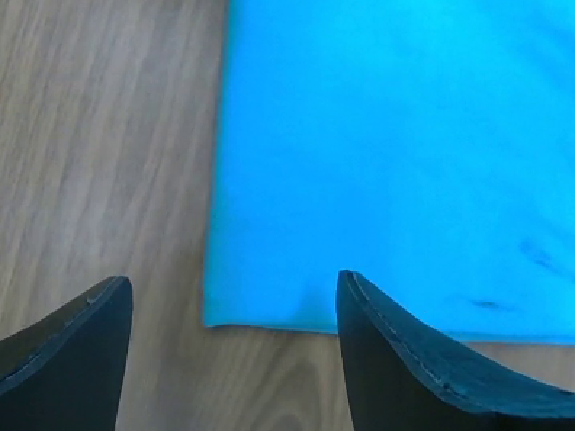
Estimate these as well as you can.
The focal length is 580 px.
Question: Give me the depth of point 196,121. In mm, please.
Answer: 184 mm or so.

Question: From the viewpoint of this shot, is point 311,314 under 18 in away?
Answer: Yes

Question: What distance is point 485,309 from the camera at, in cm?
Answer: Approximately 18.7 cm.

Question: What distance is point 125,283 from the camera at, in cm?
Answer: Depth: 13.9 cm.

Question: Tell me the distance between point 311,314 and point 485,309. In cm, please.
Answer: About 5.6 cm apart.

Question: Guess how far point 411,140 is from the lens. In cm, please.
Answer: Looks like 18.3 cm.

